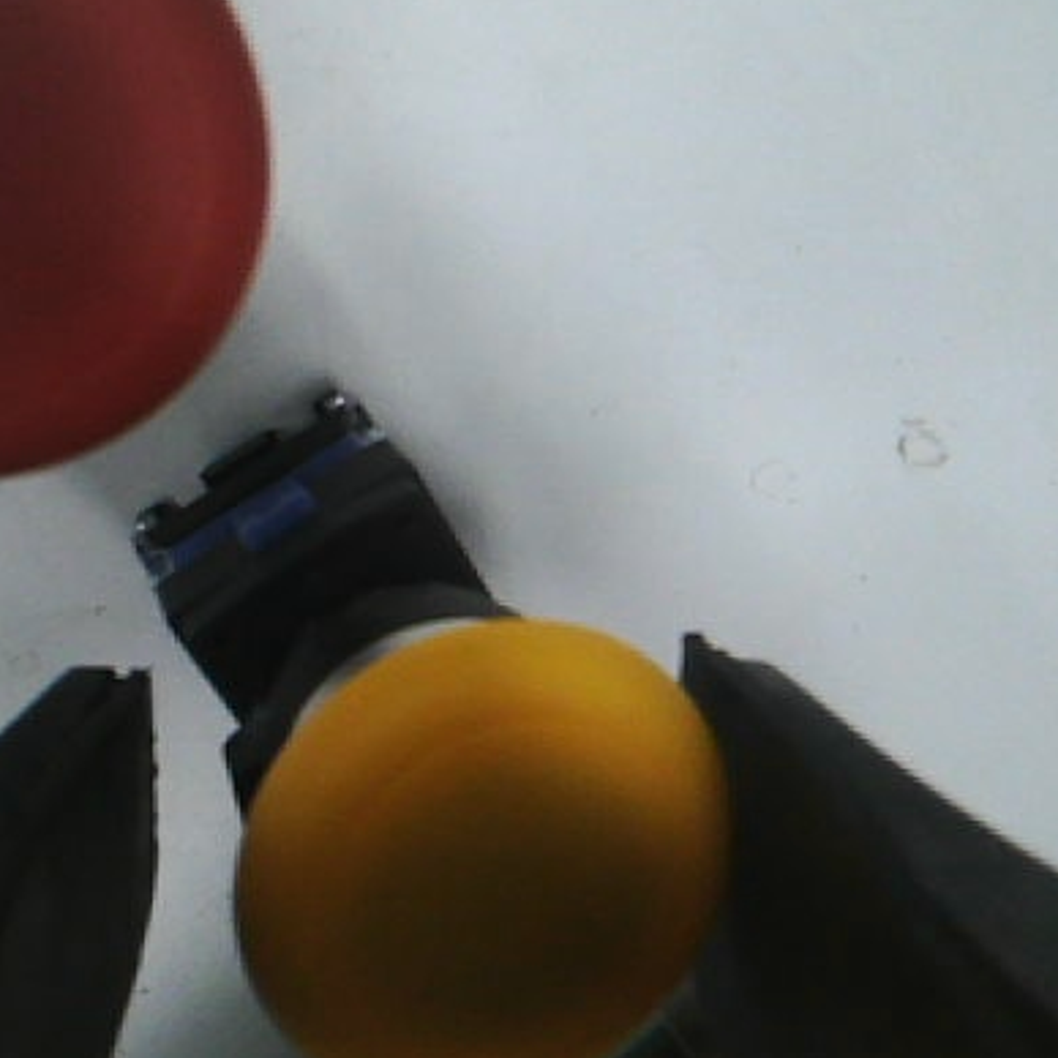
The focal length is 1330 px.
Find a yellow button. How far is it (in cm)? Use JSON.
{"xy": [481, 873], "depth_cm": 9.8}
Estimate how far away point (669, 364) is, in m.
0.178
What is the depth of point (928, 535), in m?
0.196
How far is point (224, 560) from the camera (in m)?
0.137
